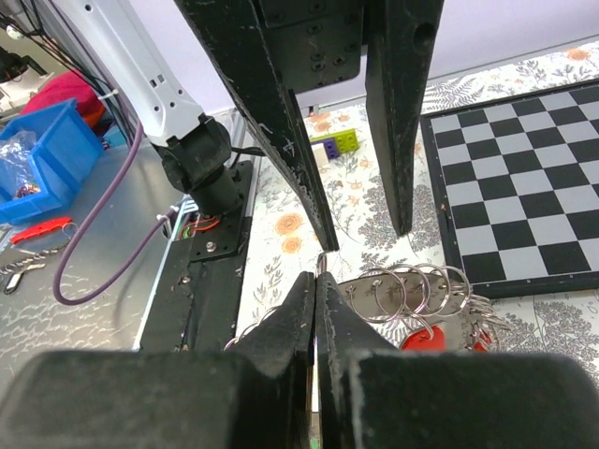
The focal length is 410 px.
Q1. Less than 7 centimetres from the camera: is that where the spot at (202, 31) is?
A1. no

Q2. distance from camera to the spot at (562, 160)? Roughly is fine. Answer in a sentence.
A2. As far as I can tell, the spot at (562, 160) is 44 centimetres from the camera.

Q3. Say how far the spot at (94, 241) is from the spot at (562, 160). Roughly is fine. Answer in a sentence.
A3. The vector from the spot at (94, 241) to the spot at (562, 160) has a length of 67 centimetres.

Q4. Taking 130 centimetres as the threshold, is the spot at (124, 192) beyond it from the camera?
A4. no

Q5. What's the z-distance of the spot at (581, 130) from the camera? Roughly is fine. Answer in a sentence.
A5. From the lens, the spot at (581, 130) is about 46 centimetres away.

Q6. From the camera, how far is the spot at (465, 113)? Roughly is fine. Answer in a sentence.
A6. Along the camera's viewing axis, the spot at (465, 113) is 55 centimetres out.

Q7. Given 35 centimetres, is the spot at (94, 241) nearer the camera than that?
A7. no

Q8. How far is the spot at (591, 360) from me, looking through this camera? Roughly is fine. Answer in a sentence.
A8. Relative to the camera, the spot at (591, 360) sits at a depth of 31 centimetres.

